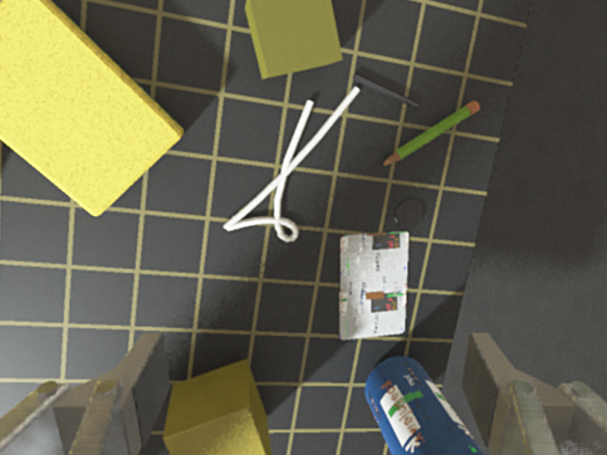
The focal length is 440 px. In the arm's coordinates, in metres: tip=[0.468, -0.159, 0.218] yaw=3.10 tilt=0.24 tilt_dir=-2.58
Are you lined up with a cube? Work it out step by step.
Cube: at (293, 28)
Where the gripper would land: (269, 220)
Offset right in the image: about 0.013 m
Offset up in the image: about 0.123 m
Image right, in the arm's axes = (cos(yaw), sin(yaw)) = (cos(3.10), sin(3.10)) = (-0.999, 0.042)
Image up, in the arm's axes = (-sin(yaw), cos(yaw)) = (-0.042, -0.999)
Move = offset right * image right + offset up * image up = 0.013 * (-0.999, 0.042) + 0.123 * (-0.042, -0.999) = (-0.018, -0.122) m
Target = tip + move = (0.468, -0.159) + (-0.018, -0.122) = (0.450, -0.281) m
Length of the move = sqrt((-0.018)^2 + (-0.122)^2) = 0.123 m
Lined up (within 0.02 m)? 0.123 >= 0.02, so no
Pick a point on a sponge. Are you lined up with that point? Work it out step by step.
Sponge: at (57, 98)
Where the gripper would land: (269, 220)
Offset right in the image: about -0.119 m
Offset up in the image: about 0.083 m
Image right, in the arm's axes = (cos(yaw), sin(yaw)) = (cos(3.10), sin(3.10)) = (-0.999, 0.042)
Image up, in the arm's axes = (-sin(yaw), cos(yaw)) = (-0.042, -0.999)
Move = offset right * image right + offset up * image up = -0.119 * (-0.999, 0.042) + 0.083 * (-0.042, -0.999) = (0.115, -0.088) m
Target = tip + move = (0.468, -0.159) + (0.115, -0.088) = (0.583, -0.247) m
Length of the move = sqrt(0.115^2 + (-0.088)^2) = 0.145 m
Lined up (within 0.02 m)? 0.145 >= 0.02, so no
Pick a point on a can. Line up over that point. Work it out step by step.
Can: at (425, 431)
Where the gripper would land: (269, 220)
Offset right in the image: about 0.090 m
Offset up in the image: about -0.122 m
Image right, in the arm's axes = (cos(yaw), sin(yaw)) = (cos(3.10), sin(3.10)) = (-0.999, 0.042)
Image up, in the arm's axes = (-sin(yaw), cos(yaw)) = (-0.042, -0.999)
Move = offset right * image right + offset up * image up = 0.090 * (-0.999, 0.042) + (-0.122) * (-0.042, -0.999) = (-0.085, 0.126) m
Target = tip + move = (0.468, -0.159) + (-0.085, 0.126) = (0.383, -0.033) m
Length of the move = sqrt((-0.085)^2 + 0.126^2) = 0.152 m
Lined up before moving (within 0.02 m)? 0.152 >= 0.02, so no
